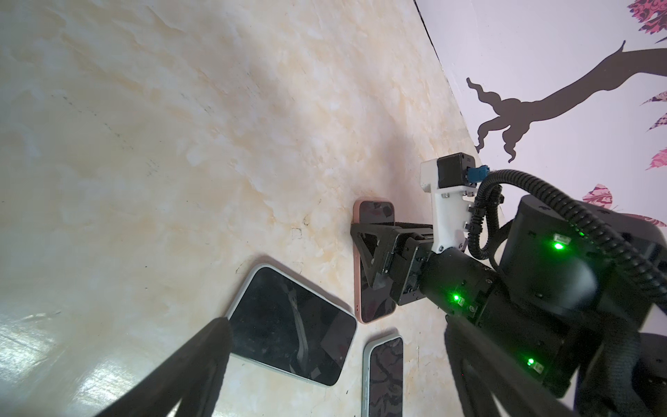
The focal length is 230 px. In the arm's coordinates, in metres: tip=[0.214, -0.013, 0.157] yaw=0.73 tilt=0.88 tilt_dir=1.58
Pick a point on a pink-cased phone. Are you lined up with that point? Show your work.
Pink-cased phone: at (375, 300)
Spot straight below the gripper: (233, 280)
Error right in the image: about 0.184 m
Error up in the image: about -0.042 m
Image right, in the arm's axes = (cos(yaw), sin(yaw)) = (cos(0.73), sin(0.73)) = (0.745, 0.667)
Image up, in the arm's axes = (-sin(yaw), cos(yaw)) = (-0.667, 0.745)
Move = error right * image right + error up * image up = 0.184 * (0.745, 0.667) + (-0.042) * (-0.667, 0.745) = (0.165, 0.091) m
New position = tip + move = (0.214, -0.013) + (0.165, 0.091) = (0.379, 0.078) m
Length of the move = sqrt(0.165^2 + 0.091^2) = 0.188 m
Lined up (within 0.02 m)? 0.188 >= 0.02, so no
